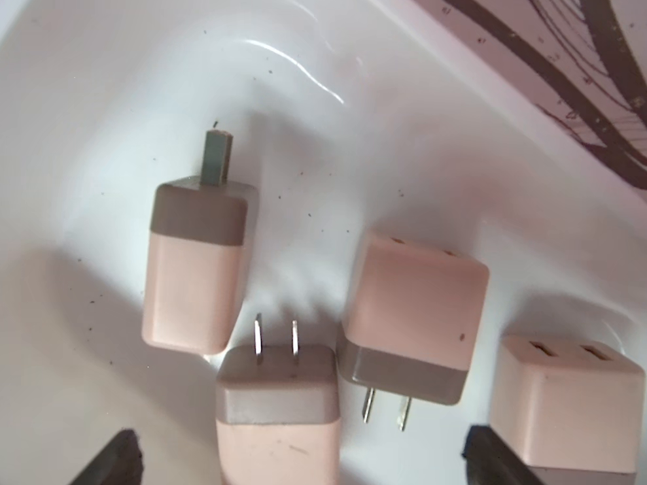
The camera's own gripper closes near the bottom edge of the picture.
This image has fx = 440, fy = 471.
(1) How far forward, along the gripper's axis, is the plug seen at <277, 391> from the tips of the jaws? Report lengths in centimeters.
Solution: 4.0 centimeters
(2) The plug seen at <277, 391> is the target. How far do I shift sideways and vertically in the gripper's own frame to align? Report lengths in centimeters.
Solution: left: 1.0 centimeters / down: 2.6 centimeters
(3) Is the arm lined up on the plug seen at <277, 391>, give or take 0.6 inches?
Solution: no
